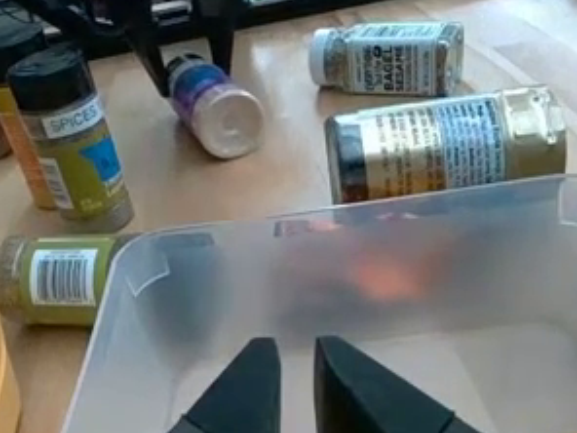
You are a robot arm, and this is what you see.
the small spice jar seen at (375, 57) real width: 2.2 inches
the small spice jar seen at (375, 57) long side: 5.0 inches
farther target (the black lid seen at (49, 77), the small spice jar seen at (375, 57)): The small spice jar
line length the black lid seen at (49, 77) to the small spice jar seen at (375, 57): 10.8 inches
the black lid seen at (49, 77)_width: 1.7 inches
